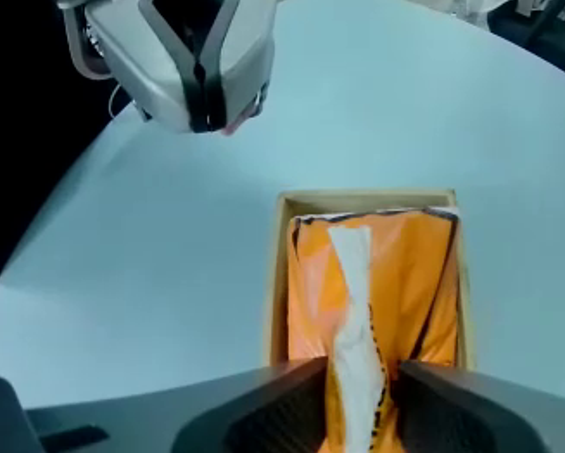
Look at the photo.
What is the distance between the camera and the point at (413, 270)? No need to be exact.
=> About 4 in.
Could you estimate how far the point at (215, 331) is from the camera? No need to be exact.
=> About 9 in.
Find the distance between the point at (225, 102) and the camera. No need to be exact.
=> About 4 in.
Checking: how far is the point at (308, 400) from the point at (413, 270)? No need to be exact.
=> About 3 in.
Next: the point at (363, 49) or the point at (308, 400), which is closer to the camera?
=> The point at (308, 400).
